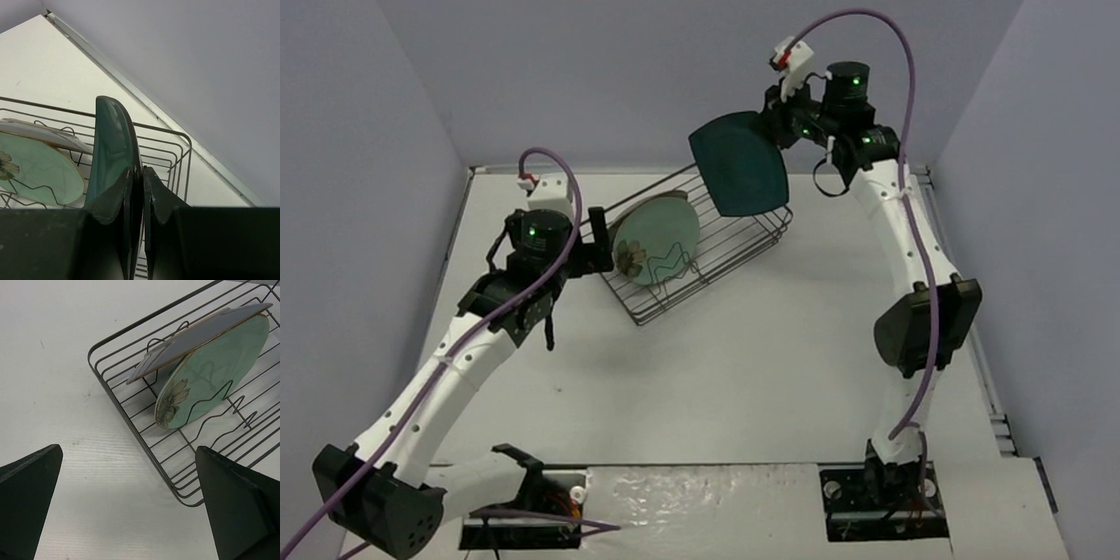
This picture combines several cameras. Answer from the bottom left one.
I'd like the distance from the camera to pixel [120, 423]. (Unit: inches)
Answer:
15.9 in
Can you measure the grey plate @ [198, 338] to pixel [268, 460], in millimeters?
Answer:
282 mm
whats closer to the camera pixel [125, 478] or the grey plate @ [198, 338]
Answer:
the grey plate @ [198, 338]
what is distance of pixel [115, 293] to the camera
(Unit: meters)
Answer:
0.465 m
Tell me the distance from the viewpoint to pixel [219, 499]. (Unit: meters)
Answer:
0.109 m
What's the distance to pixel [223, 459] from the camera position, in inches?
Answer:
4.5 in
